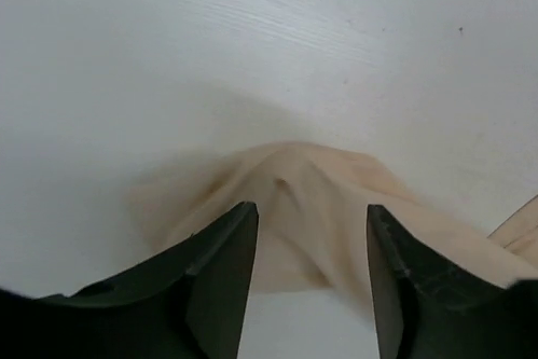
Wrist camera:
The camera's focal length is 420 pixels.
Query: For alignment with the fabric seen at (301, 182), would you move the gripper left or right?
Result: Going by the photo, left.
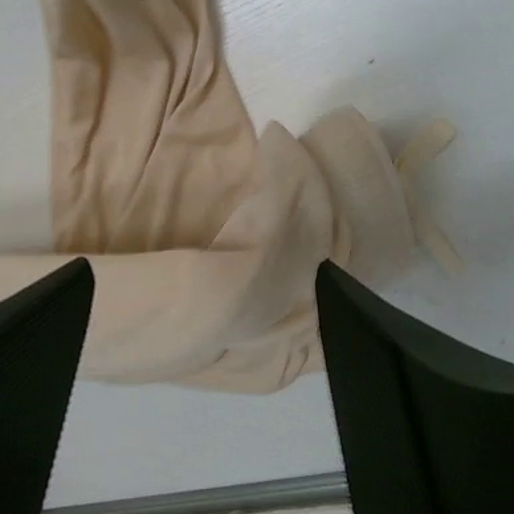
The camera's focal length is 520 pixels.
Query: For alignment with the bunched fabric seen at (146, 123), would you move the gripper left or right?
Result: Going by the photo, left.
